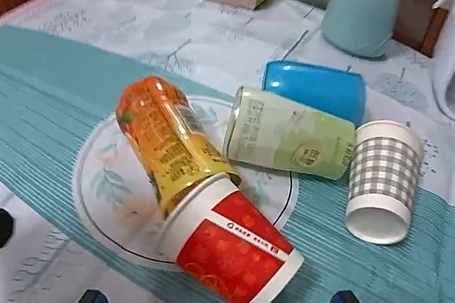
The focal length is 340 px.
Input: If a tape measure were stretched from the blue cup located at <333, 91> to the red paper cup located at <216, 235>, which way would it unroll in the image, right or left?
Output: left
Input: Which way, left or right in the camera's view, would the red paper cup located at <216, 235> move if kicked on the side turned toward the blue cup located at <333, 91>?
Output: left
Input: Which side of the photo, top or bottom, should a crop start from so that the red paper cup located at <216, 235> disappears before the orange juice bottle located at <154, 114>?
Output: bottom
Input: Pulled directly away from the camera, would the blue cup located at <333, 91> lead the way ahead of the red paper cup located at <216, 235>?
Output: yes
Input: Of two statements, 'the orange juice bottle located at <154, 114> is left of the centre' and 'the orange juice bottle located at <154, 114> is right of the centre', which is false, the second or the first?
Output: the second
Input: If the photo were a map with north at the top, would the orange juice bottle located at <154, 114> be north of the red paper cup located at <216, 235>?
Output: yes
